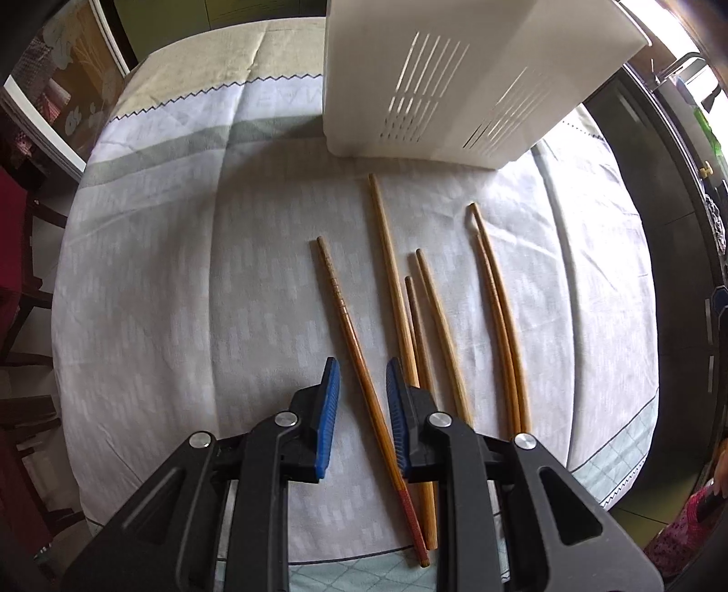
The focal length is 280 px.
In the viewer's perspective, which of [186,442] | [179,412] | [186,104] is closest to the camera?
[186,442]

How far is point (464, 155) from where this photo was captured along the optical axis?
0.159 m

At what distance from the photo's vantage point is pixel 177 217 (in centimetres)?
13.7

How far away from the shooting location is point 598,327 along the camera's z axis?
0.171 meters

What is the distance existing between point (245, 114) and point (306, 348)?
16.5 cm

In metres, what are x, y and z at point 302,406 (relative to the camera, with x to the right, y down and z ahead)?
(-0.020, 0.037, 0.090)

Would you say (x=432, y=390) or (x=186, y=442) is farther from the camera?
(x=432, y=390)

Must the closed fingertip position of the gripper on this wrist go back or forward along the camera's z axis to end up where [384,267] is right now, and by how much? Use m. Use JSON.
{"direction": "forward", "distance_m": 0.021}

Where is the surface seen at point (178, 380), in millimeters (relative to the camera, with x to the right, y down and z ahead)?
(-100, 45, 124)

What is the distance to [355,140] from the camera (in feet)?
0.465

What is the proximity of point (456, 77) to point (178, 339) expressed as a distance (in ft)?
0.623

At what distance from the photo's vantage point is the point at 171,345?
127 millimetres

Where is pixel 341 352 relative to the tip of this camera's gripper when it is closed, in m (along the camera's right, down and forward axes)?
(-0.010, -0.008, 0.010)

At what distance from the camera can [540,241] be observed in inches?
6.77

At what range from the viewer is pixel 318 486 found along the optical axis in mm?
127

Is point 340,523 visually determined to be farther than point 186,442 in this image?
Yes

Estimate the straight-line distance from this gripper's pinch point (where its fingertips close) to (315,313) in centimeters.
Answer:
3.8

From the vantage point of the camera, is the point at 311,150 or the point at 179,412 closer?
the point at 179,412

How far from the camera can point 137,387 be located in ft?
0.389

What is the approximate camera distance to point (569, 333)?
0.165 m

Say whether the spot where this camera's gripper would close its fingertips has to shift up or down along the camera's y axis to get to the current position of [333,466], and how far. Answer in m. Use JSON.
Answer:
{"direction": "down", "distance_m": 0.055}

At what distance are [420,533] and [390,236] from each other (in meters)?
0.181

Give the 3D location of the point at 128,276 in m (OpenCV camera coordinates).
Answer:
(-0.143, -0.014, 0.127)

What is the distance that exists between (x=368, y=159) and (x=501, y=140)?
8.6 cm

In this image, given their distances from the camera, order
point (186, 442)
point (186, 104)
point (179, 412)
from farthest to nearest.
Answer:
point (186, 104)
point (179, 412)
point (186, 442)

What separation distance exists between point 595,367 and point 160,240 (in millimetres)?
327

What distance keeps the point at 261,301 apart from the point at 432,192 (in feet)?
0.393
